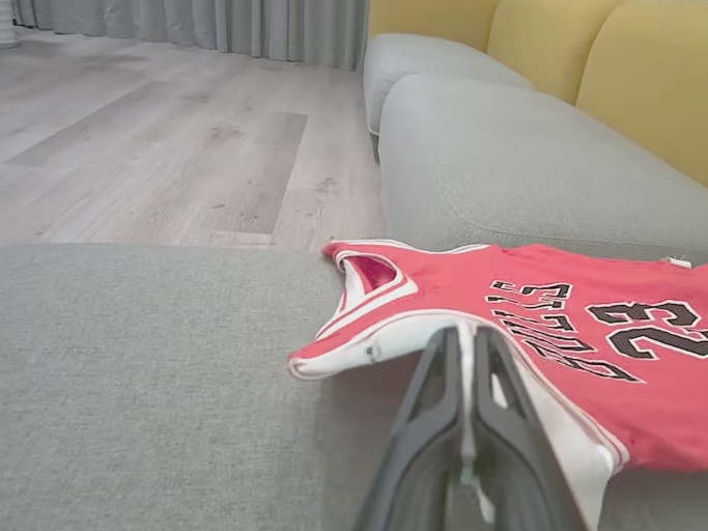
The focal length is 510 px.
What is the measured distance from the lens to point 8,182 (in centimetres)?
142.4

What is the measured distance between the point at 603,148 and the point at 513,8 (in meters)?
1.646

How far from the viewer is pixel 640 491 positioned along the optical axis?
0.705 feet

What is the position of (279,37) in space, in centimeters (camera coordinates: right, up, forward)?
(-45.2, 144.0, 346.5)

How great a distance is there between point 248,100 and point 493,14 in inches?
49.77

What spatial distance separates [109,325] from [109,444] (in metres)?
0.102

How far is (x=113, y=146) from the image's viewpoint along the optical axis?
5.653ft

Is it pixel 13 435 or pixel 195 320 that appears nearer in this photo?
pixel 13 435

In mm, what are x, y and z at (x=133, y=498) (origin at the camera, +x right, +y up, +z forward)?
(-89, -95, 220)

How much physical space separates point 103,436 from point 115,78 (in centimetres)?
262.2

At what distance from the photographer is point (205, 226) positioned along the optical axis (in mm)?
1297

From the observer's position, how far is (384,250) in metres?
0.394

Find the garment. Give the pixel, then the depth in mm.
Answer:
(682, 374), 254 mm

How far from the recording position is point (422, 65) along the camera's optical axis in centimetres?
169.8

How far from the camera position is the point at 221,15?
3.403 meters

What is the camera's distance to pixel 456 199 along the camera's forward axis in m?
0.680

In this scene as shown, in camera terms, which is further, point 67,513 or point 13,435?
point 13,435

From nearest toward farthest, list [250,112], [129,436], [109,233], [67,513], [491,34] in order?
1. [67,513]
2. [129,436]
3. [109,233]
4. [250,112]
5. [491,34]
